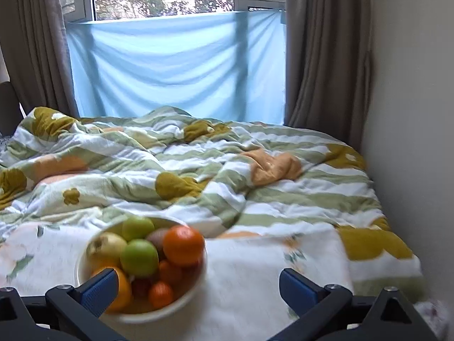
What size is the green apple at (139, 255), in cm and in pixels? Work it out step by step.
Actual size ≈ 5.0 cm
Edge pixels: (139, 239), (139, 277)
Apparent size = 277 - 239 = 38 px
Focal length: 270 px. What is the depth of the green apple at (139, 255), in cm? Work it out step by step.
Distance from the camera = focal length × actual size / apparent size = 270 × 5.0 / 38 = 35.5 cm
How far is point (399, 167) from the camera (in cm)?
80.3
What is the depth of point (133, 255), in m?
0.334
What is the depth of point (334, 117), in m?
1.228
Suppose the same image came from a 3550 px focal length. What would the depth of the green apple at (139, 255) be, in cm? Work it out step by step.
Distance from the camera = focal length × actual size / apparent size = 3550 × 5.0 / 38 = 467.1 cm
